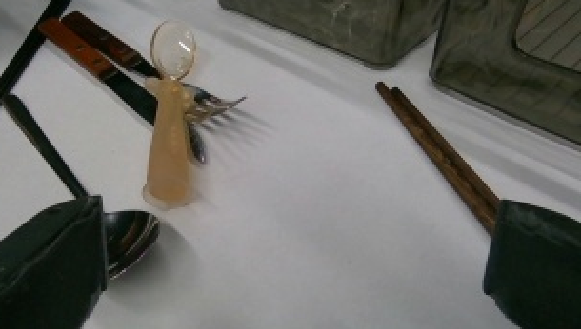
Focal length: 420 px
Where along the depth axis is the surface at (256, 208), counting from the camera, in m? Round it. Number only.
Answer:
0.18
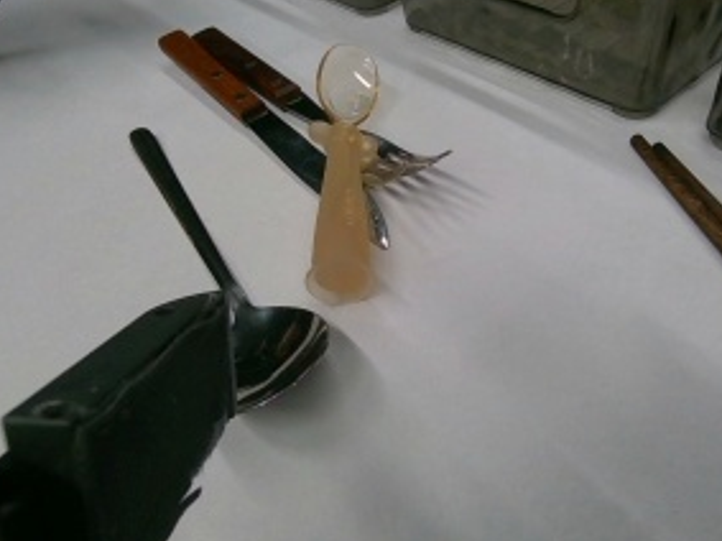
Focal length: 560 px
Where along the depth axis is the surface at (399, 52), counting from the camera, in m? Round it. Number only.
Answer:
0.28
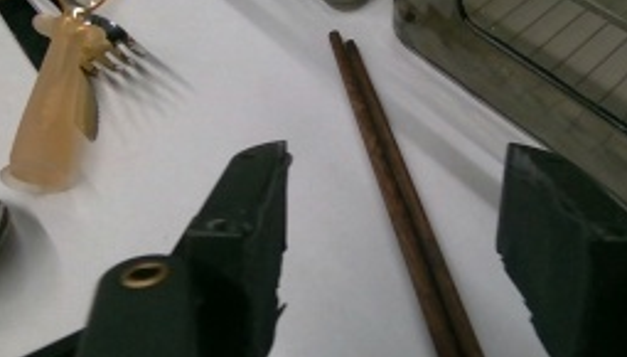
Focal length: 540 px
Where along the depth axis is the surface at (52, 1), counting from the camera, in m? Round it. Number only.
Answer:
0.25
